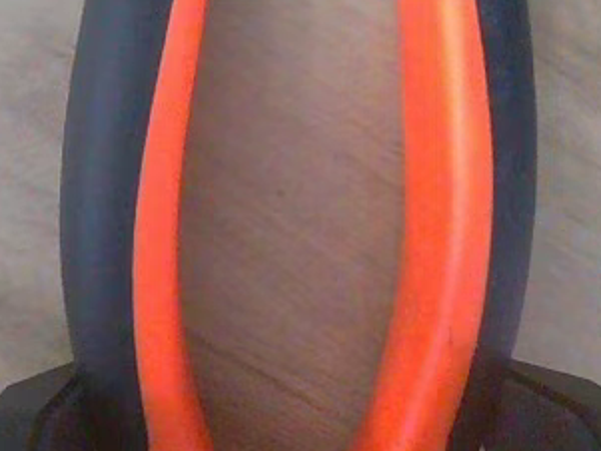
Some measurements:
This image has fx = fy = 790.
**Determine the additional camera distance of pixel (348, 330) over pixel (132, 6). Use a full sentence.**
Along the viewing axis, pixel (348, 330) lies beyond pixel (132, 6) by 0.9 inches.

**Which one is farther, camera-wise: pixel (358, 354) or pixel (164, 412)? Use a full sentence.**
Between pixel (164, 412) and pixel (358, 354), the one that lies farther from the camera is pixel (358, 354).

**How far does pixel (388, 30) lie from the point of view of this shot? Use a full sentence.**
In this image, the depth of pixel (388, 30) is roughly 4.3 inches.

